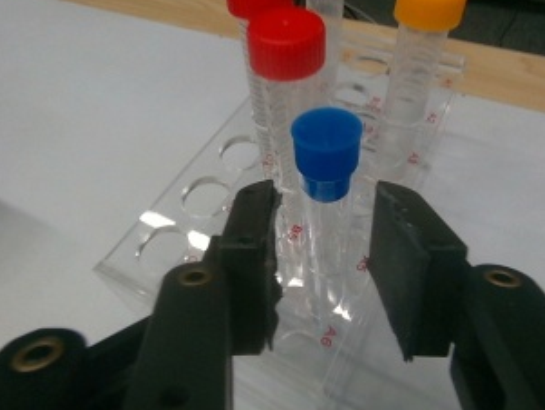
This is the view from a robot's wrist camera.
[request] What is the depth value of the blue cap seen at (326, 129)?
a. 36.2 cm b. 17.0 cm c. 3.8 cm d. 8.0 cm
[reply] d.
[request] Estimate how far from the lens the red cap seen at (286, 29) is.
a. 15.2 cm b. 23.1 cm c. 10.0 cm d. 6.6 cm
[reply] c.
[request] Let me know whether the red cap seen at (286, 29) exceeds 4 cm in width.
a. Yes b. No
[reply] b.
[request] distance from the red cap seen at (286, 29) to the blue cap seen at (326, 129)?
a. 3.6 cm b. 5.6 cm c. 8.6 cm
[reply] a.
